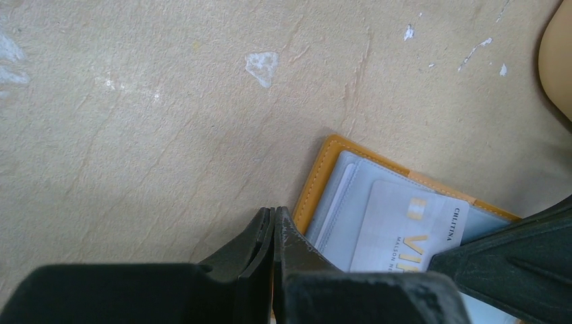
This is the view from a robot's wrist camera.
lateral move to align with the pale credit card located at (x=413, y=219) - right by 2.8 inches
